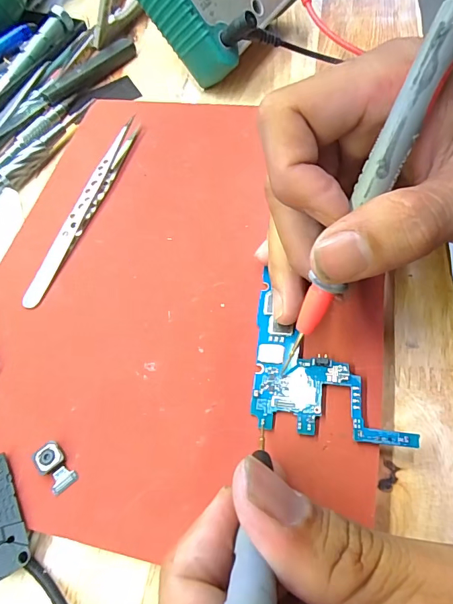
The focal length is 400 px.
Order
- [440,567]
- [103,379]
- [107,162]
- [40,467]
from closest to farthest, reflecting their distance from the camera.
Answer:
[440,567], [40,467], [103,379], [107,162]

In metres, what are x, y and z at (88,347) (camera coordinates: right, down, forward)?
(-0.063, 0.021, 0.180)

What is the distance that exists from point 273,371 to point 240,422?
0.079 feet

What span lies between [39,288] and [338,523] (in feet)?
0.555

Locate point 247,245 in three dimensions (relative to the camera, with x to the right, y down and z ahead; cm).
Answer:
(1.1, -2.8, 19.7)

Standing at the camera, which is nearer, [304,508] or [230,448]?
[304,508]

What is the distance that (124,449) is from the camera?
0.514 feet

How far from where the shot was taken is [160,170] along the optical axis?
0.233 m

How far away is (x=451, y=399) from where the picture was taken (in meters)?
0.159

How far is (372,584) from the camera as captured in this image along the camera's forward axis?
8.4 centimetres

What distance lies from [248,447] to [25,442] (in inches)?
3.57

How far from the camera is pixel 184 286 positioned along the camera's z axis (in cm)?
19.0

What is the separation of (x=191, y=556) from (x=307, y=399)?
0.080m

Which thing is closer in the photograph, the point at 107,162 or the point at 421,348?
the point at 421,348

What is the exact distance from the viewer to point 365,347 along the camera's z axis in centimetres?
16.5

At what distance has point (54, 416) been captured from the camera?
0.542ft

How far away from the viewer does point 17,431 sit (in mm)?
163

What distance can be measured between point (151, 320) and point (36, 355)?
54 millimetres

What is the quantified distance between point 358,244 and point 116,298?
119 millimetres

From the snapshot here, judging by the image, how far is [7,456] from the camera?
0.158 meters

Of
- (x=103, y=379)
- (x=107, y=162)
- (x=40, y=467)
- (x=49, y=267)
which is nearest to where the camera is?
(x=40, y=467)

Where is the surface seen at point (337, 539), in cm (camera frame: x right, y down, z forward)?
(2.5, 5.3, 8.9)

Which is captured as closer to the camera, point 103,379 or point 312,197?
point 312,197
